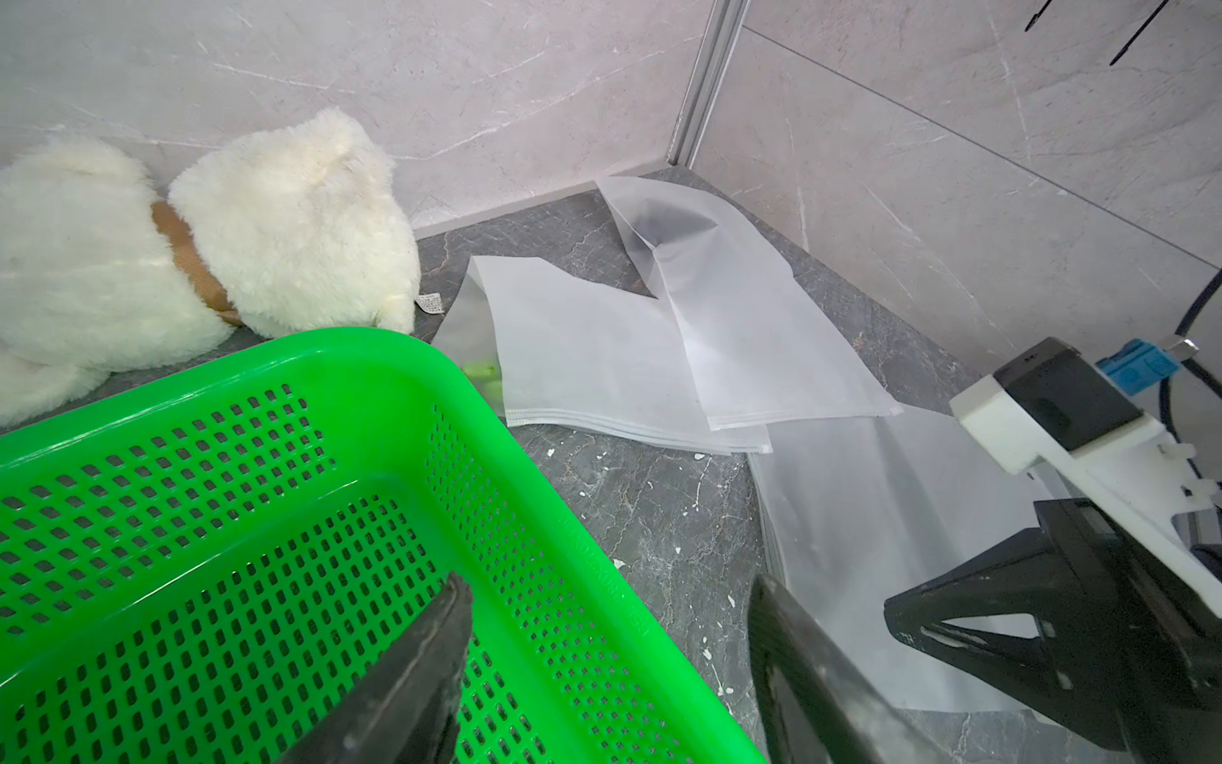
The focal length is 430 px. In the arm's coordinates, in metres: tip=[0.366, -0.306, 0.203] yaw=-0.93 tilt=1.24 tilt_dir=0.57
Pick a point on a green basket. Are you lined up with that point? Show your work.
Green basket: pixel (244, 516)
Spot straight below the gripper: (538, 720)
Offset right in the picture ≈ -0.174 m
Offset up in the picture ≈ 0.080 m
Picture right, in the arm's axes = (cos(yaw), sin(yaw)) = (cos(-0.93), sin(-0.93)) = (0.598, -0.802)
Picture up, in the arm's axes = (-sin(yaw), cos(yaw)) = (0.802, 0.598)
Move = offset right · picture right + offset up · picture up = -0.174 · (0.598, -0.802) + 0.080 · (0.802, 0.598) = (-0.040, 0.187) m
Goal = tip + move = (0.366, -0.306) + (-0.040, 0.187) = (0.326, -0.119) m
Distance to move = √((-0.040)² + 0.187²) = 0.191 m
Lined up (within 0.02 m)? 0.191 ≥ 0.02, so no
